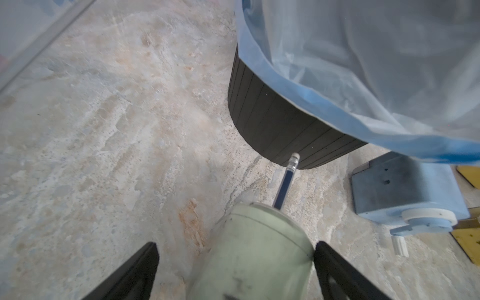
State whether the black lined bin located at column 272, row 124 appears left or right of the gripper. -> right
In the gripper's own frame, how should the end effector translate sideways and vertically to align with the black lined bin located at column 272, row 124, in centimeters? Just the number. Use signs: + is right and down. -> (4, -4)
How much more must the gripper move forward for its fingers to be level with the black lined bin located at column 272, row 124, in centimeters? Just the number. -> 10
